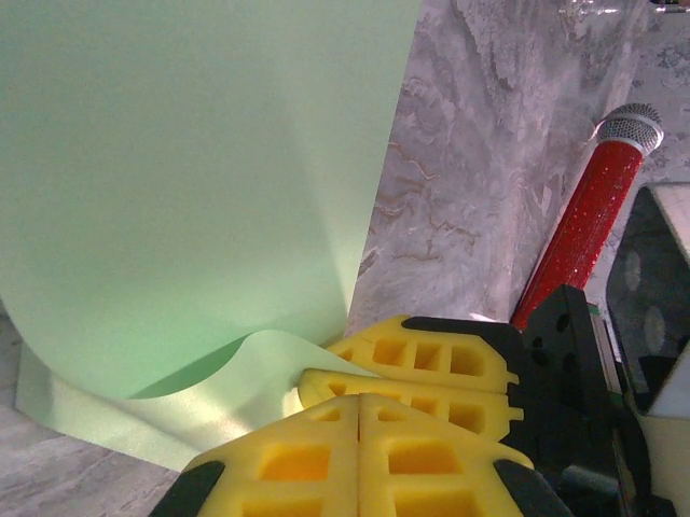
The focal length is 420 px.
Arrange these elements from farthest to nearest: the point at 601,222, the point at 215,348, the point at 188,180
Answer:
the point at 601,222
the point at 215,348
the point at 188,180

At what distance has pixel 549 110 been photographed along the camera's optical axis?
266 mm

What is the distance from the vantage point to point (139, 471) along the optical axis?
0.10 m

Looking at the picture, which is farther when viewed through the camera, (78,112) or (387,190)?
(387,190)

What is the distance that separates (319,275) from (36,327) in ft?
0.25

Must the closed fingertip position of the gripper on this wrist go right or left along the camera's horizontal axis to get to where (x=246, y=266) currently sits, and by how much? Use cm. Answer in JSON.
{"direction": "left", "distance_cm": 2.8}

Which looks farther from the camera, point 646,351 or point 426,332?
point 426,332

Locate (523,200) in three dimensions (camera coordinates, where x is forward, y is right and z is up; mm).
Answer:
(282, 116, 39)

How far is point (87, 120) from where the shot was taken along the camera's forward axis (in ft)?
0.23

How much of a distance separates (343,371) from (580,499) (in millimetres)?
71

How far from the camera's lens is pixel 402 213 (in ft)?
0.54

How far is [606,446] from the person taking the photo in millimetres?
111

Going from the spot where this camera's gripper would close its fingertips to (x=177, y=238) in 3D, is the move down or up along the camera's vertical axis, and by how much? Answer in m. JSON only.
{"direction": "up", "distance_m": 0.039}

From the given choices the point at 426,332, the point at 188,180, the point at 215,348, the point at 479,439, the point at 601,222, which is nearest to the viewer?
the point at 479,439

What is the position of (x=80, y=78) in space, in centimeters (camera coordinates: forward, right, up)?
(6.9, -4.4, 3.0)

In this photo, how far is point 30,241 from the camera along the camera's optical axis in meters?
0.07

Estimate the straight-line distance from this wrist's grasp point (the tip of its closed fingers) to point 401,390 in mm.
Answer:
34

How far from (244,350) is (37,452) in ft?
0.16

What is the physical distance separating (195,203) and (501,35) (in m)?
0.16

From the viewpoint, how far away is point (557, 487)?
0.10 meters

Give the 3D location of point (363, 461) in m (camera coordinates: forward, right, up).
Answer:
(0.063, 0.002, -0.030)

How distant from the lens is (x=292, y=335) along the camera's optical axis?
0.414 ft

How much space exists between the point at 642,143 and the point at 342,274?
0.35m

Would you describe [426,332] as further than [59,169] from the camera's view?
Yes

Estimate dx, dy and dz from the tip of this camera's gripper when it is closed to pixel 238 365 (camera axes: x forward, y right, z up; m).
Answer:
(0.021, -0.031, 0.006)

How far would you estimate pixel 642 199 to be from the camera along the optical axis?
9.9 centimetres

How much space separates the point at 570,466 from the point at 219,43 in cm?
12.8
